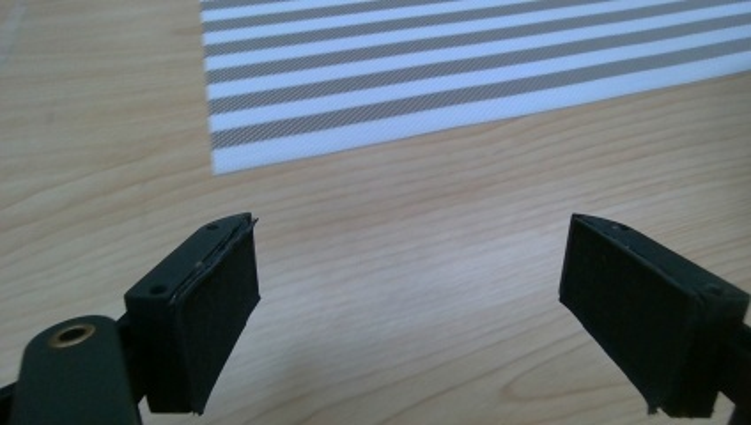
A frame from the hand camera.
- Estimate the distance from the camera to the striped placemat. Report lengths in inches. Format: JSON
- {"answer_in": 7.6}
